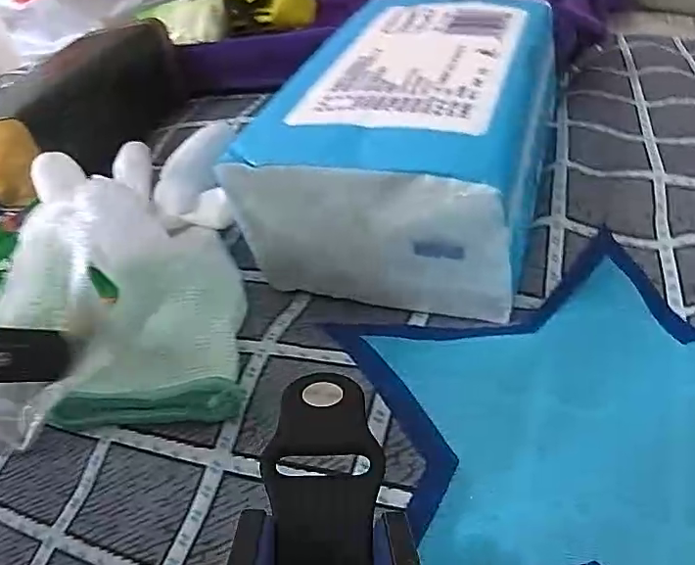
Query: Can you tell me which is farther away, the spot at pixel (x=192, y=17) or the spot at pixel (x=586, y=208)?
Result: the spot at pixel (x=192, y=17)
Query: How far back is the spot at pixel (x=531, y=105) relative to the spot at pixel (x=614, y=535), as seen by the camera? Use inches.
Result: approx. 2.8 inches
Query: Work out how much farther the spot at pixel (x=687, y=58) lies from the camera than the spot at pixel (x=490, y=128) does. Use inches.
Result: approx. 5.8 inches
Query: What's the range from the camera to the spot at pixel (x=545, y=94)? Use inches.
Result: approx. 9.2 inches
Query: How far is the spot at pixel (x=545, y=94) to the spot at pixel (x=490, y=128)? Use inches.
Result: approx. 3.3 inches
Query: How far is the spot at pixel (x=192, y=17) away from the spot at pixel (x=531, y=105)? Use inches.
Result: approx. 11.1 inches
